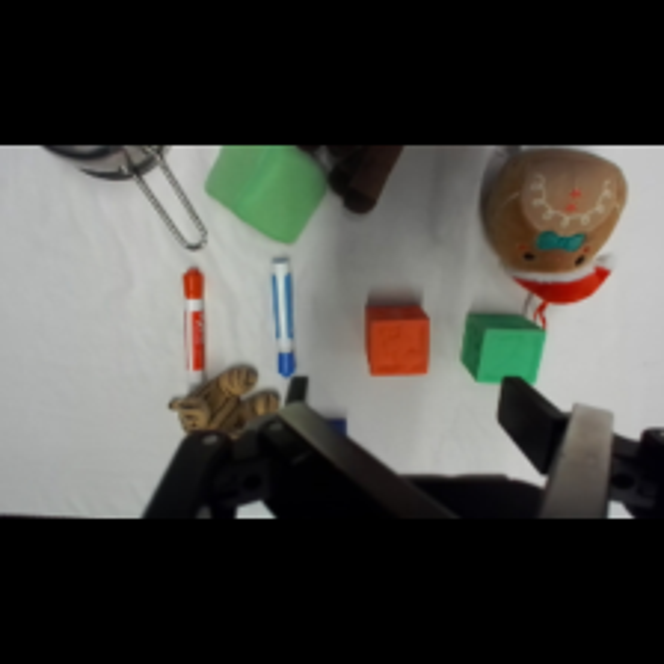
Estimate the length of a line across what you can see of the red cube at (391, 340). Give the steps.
Physical size ~ 5.6 cm
Edge pixels: (369, 340), (428, 340)
Apparent size = 428 - 369 = 59 px
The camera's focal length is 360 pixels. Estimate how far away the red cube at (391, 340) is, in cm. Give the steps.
Distance = focal length * physical size / apparent size = 360 * 5.6 / 59 = 34.2 cm
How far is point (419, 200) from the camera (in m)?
0.345
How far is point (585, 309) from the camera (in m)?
0.376
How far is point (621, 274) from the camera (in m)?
0.364
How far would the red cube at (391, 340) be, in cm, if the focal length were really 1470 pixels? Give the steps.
Distance = focal length * physical size / apparent size = 1470 * 5.6 / 59 = 139.5 cm
